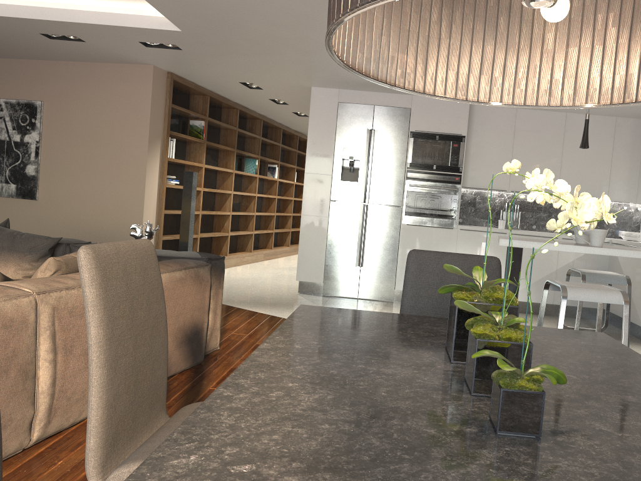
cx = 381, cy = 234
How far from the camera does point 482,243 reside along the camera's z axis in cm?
664

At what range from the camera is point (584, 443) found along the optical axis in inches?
35.4

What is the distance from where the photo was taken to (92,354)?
127 centimetres

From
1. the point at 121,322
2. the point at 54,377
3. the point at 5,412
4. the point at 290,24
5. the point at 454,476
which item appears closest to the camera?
the point at 454,476

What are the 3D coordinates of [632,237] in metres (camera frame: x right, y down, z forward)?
(3.09, 0.02, 6.76)

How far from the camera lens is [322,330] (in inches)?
60.5

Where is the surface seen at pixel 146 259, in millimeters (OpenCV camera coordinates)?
(-658, 69, 1547)

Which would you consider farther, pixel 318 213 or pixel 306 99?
pixel 306 99

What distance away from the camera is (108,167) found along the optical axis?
6.35 m

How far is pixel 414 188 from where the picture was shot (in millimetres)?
6633

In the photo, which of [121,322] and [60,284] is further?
[60,284]

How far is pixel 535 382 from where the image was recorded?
92cm

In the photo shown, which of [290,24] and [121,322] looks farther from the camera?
[290,24]

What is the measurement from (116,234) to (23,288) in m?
4.46

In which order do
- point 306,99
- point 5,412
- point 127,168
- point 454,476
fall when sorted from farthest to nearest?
point 306,99
point 127,168
point 5,412
point 454,476

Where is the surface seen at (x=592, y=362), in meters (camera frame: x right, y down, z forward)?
(0.56, 0.33, 1.45)

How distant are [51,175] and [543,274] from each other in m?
5.97

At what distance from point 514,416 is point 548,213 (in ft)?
21.7

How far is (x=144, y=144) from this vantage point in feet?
20.5

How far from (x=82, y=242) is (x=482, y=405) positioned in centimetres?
382

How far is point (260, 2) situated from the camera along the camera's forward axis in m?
3.93

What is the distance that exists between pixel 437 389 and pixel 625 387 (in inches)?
18.0

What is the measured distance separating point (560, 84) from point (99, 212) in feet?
20.8
